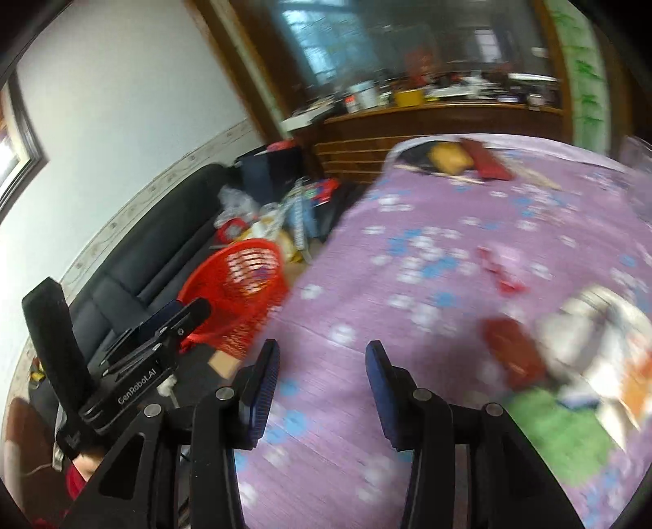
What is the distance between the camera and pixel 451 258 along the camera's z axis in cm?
28.7

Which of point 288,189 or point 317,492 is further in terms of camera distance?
point 288,189

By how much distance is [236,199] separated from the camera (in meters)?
1.057

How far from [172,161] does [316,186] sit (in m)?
0.871

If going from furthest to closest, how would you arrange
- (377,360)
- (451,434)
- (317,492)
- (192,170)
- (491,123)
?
(192,170) → (491,123) → (317,492) → (377,360) → (451,434)

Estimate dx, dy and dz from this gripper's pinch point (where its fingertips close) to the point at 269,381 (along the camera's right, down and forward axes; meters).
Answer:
(-0.022, 0.004, -0.035)

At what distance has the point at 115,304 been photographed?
849 millimetres

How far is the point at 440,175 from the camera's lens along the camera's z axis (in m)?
0.422

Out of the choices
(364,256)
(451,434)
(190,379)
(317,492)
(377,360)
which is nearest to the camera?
(451,434)

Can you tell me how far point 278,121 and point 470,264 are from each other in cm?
144.7

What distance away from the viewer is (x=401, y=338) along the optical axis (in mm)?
243

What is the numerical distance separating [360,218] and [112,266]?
1156 mm

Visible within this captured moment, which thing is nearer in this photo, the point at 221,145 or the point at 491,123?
the point at 491,123

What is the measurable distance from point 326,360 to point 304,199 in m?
0.948

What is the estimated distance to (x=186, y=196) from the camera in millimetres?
1079

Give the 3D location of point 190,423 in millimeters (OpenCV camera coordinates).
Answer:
(-43, 47, 64)

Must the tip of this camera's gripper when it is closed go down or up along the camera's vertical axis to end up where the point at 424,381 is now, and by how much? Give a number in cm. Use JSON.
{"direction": "down", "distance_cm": 5.5}

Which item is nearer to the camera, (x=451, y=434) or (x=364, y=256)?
(x=451, y=434)

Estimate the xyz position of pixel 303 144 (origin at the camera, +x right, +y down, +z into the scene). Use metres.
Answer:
(-0.092, -0.703, 1.147)

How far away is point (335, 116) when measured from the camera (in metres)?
0.908

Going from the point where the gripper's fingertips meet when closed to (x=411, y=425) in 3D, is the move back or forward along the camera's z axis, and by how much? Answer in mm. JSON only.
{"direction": "back", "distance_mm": 64}

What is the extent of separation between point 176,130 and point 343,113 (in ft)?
3.214

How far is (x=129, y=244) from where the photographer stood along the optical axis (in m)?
0.933

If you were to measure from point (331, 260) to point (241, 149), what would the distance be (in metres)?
1.454

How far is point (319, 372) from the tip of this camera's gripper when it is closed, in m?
0.135

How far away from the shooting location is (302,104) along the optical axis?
3.502 feet

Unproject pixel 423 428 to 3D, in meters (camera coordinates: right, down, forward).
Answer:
(0.030, 0.044, 0.061)
